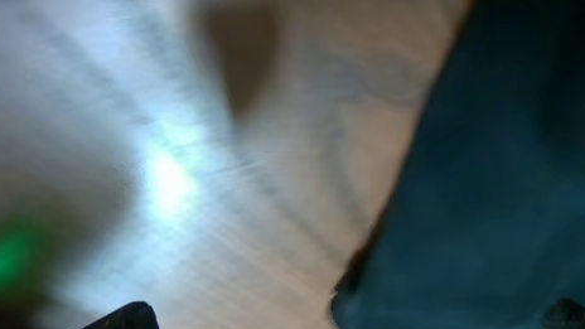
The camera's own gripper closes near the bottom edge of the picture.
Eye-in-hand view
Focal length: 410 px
Query: how far left or right do the fingers have to go to be in line with the black fabric at (573, 193)
Measure in cm.
Result: Maybe 9cm right.
Query: Looking down the gripper's axis, how far ahead of the tips is the black fabric at (573, 193), in cm?
Result: About 7cm, forward only.
